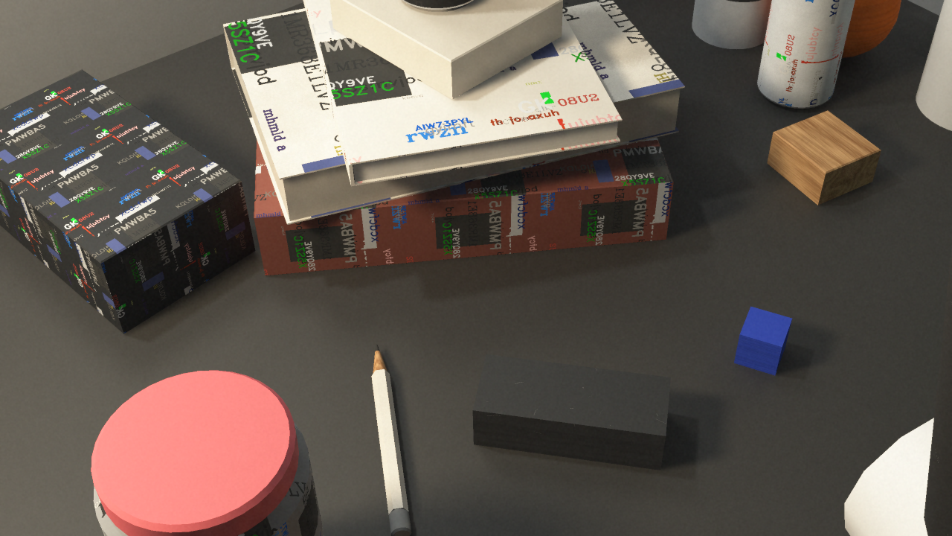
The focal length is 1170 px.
Estimate the extra distance from the camera to the pencil near column 390, row 449 compared with the surface at column 227, row 489.
=> Approximately 16.2 centimeters
Let me know the depth of the box near column 116, row 200.
=> Approximately 67.0 centimeters
What distance separates the block near column 762, row 340 from the camera?
=> Approximately 62.9 centimeters
Camera distance of the surface at column 288, row 281?
=> Approximately 70.2 centimeters
How far is the surface at column 936, row 159 from where the picture was taken?
=> Approximately 77.5 centimeters
Let me know whether the surface at column 123, row 96 is farther from the camera than 50 centimeters. Return a boolean.
=> True
